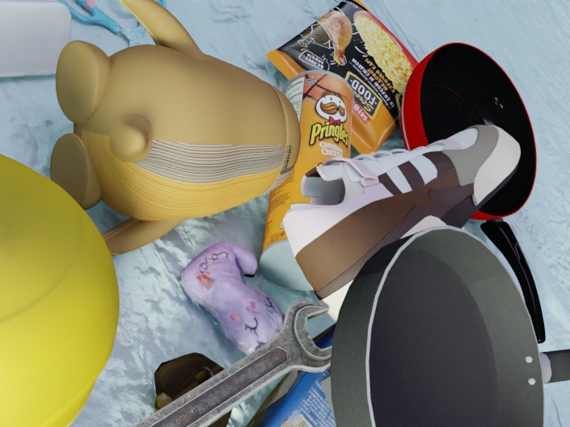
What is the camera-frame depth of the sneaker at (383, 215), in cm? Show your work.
Opposite edges: (302, 275), (503, 130)
True size across the view: about 21.2 cm
Apparent size = sqrt((503 - 302)^2 + (275 - 130)^2) = 248 px
Focal length: about 740 px
Depth = focal length * true size / apparent size = 740 * 21.2 / 248 = 63.3 cm
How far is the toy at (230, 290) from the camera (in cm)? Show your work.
Opposite edges: (200, 253), (275, 335)
True size across the view: about 9.4 cm
Apparent size = sqrt((275 - 200)^2 + (335 - 253)^2) = 111 px
Depth = focal length * true size / apparent size = 740 * 9.4 / 111 = 62.7 cm
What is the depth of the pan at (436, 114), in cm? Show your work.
Opposite edges: (400, 117), (544, 331)
True size across the view: about 29.9 cm
Apparent size = sqrt((544 - 400)^2 + (331 - 117)^2) = 258 px
Depth = focal length * true size / apparent size = 740 * 29.9 / 258 = 85.8 cm
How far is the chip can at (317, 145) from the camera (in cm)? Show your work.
Opposite edges: (323, 70), (291, 289)
True size across the view: about 21.2 cm
Apparent size = sqrt((323 - 291)^2 + (289 - 70)^2) = 221 px
Depth = focal length * true size / apparent size = 740 * 21.2 / 221 = 71.0 cm
